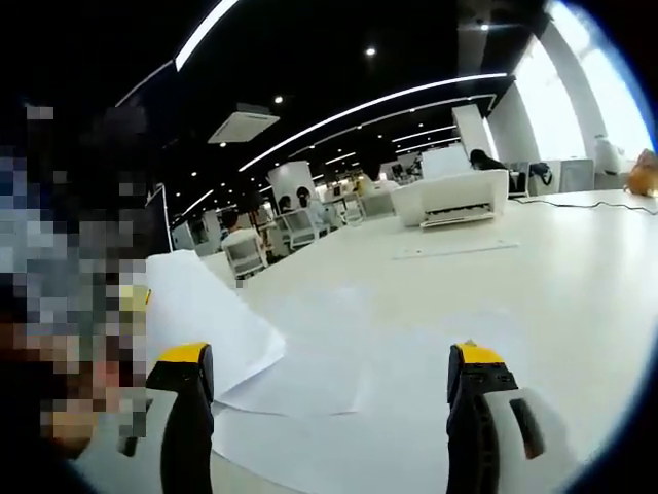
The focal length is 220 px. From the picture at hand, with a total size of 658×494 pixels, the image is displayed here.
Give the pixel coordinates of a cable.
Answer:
(586, 205)

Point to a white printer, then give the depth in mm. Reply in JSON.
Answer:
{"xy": [452, 196], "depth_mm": 623}

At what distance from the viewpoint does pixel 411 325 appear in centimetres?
23.4

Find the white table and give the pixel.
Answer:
(576, 269)

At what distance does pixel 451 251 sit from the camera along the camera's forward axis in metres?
0.407

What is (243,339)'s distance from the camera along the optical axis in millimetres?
243

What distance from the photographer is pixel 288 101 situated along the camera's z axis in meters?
2.917

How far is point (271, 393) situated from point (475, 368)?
0.190 metres

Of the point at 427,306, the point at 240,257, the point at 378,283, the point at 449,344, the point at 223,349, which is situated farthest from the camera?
the point at 240,257

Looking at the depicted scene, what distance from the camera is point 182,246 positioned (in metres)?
3.198

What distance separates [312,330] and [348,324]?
0.168ft

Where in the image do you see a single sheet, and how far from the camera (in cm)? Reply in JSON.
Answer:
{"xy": [447, 249], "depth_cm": 42.7}

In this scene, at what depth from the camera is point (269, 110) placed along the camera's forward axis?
9.389 ft

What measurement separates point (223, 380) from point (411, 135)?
6.209m

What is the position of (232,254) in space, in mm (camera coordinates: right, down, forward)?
(-1169, 62, 2430)

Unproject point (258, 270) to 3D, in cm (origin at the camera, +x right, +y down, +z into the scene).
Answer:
(-89.7, 25.9, 261.9)

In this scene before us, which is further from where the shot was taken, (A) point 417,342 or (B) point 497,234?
(B) point 497,234

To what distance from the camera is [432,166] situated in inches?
32.81

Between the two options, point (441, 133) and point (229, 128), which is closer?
point (229, 128)

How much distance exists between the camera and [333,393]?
167 millimetres

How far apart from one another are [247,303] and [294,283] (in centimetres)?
12.1

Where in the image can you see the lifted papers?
[200,314]
